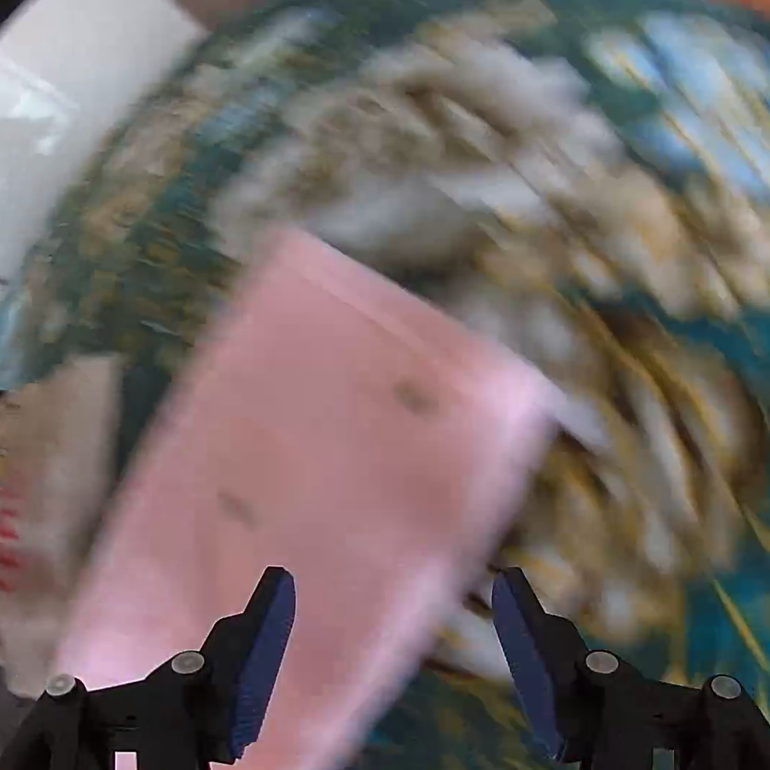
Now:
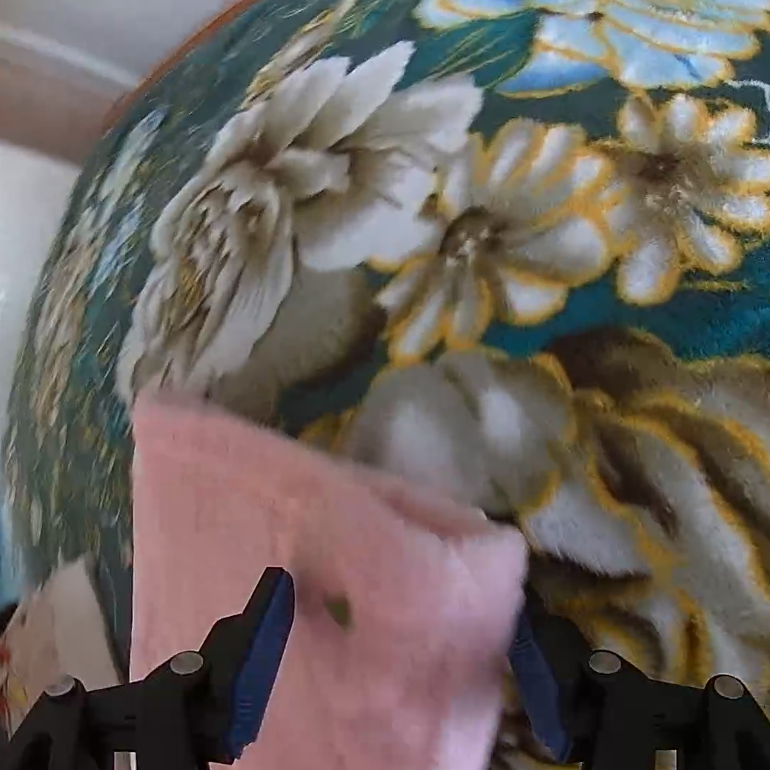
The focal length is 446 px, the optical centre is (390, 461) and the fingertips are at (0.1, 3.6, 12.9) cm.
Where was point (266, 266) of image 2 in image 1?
[403, 176]
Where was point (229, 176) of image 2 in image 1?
[391, 100]
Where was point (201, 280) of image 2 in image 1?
[337, 165]
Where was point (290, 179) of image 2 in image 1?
[446, 125]
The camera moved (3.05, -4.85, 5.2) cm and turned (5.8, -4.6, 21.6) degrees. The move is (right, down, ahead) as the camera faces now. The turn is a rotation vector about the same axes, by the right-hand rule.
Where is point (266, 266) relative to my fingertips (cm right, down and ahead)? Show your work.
Same point in image 1: (403, 176)
Lens distortion: large, but it has little effect on this depth
With the camera's turn undone = (403, 176) rotated by (-5.8, 4.6, -21.6) degrees = (345, 244)
Parallax in x = 345 − 266 = 79 px
Pixels from centre = 345 − 390 = -45 px
Depth = (focal length × move right − pixels from centre × move ahead) ÷ parallax = (446 × 3.05 − (-45) × 5.2) ÷ 79 = (1360.3 − (-234)) ÷ 79 = 1594.3 ÷ 79 = 20.2 cm
Right of the camera ≈ -6.2 cm
Down from the camera ≈ -9.7 cm
Offset = (right, down, depth) − fingertips = (-6.2, -9.7, 20.2) − (0.1, 3.6, 12.9) = (-6.3, -13.3, 7.3) cm
Between the fingers? no
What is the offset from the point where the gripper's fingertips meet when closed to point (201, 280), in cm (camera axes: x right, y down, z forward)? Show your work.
Same point in image 1: (337, 165)
Lens distortion: large, but it has little effect on this depth
With the camera's turn undone = (337, 165) rotated by (-5.8, 4.6, -21.6) degrees = (285, 259)
Parallax in x = 285 − 201 = 84 px
Pixels from centre = 285 − 390 = -105 px
Depth = (focal length × move right − pixels from centre × move ahead) ÷ parallax = (446 × 3.05 − (-105) × 5.2) ÷ 84 = (1360.3 − (-546)) ÷ 84 = 1906.3 ÷ 84 = 22.7 cm
Right of the camera ≈ -11.0 cm
Down from the camera ≈ -10.5 cm
Offset = (right, down, depth) − fingertips = (-11.0, -10.5, 22.7) − (0.1, 3.6, 12.9) = (-11.1, -14.1, 9.8) cm
Between the fingers? no
